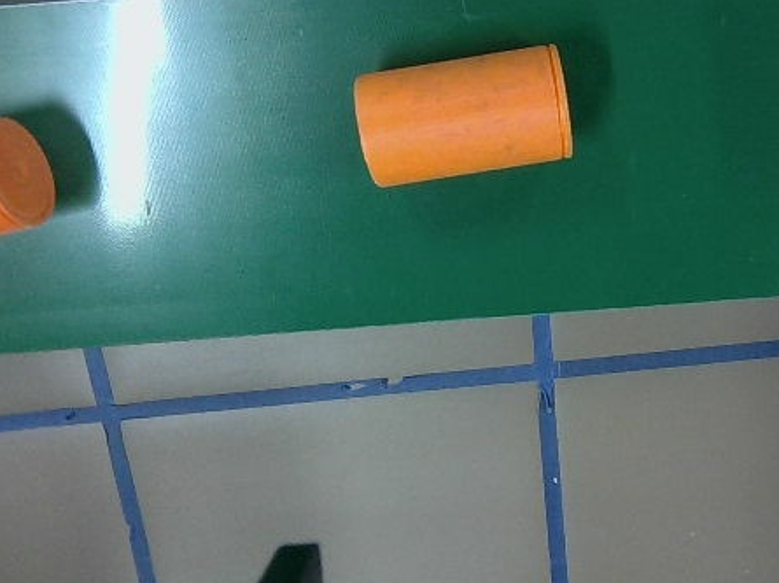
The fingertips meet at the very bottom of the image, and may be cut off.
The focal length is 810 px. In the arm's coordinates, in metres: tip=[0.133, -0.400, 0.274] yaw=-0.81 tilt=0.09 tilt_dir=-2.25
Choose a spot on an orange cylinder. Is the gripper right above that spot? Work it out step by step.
Orange cylinder: pixel (491, 111)
Where the gripper would land: (525, 300)
Gap right in the image ≈ -0.013 m
Gap up in the image ≈ 0.085 m
Image right, in the arm's axes = (cos(yaw), sin(yaw)) = (cos(-0.81), sin(-0.81)) = (0.689, -0.724)
Image up, in the arm's axes = (-sin(yaw), cos(yaw)) = (0.724, 0.689)
Move = gap right × image right + gap up × image up = -0.013 × (0.689, -0.724) + 0.085 × (0.724, 0.689) = (0.053, 0.068) m
Goal = tip + move = (0.133, -0.400) + (0.053, 0.068) = (0.186, -0.332) m
Length of the move = √(0.053² + 0.068²) = 0.086 m
Lined up (within 0.02 m)? 0.086 ≥ 0.02, so no
